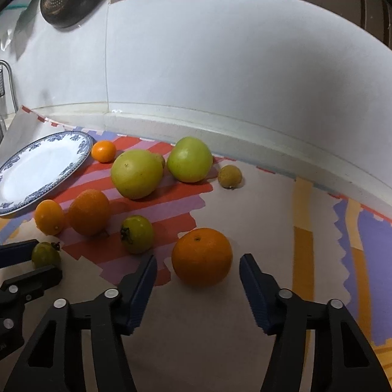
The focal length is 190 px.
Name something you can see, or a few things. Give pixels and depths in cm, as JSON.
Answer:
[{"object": "orange", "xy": [202, 261], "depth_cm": 10.9}, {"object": "colourful patterned mat", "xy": [286, 211], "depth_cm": 19.0}, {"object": "small brown fruit", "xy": [230, 175], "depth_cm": 19.9}]

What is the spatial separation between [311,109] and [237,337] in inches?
9.43

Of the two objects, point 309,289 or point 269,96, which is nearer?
point 309,289

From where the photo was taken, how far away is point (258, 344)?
93mm

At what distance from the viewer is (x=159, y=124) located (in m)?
0.246

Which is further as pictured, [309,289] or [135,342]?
[309,289]

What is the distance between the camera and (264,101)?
7.54 inches

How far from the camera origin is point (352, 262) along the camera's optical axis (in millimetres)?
143

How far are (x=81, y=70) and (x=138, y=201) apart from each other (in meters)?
0.285

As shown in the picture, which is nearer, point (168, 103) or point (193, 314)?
point (193, 314)

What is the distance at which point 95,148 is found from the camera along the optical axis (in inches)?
8.67

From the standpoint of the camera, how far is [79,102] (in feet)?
0.927

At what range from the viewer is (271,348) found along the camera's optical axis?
8.9cm

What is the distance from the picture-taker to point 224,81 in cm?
19.3

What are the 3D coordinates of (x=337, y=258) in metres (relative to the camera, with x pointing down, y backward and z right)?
(0.063, -0.147, 0.151)

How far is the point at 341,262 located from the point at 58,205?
29.2 cm

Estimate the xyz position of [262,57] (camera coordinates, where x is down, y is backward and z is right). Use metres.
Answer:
(-0.158, -0.157, 0.074)

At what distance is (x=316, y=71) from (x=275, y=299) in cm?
22.4
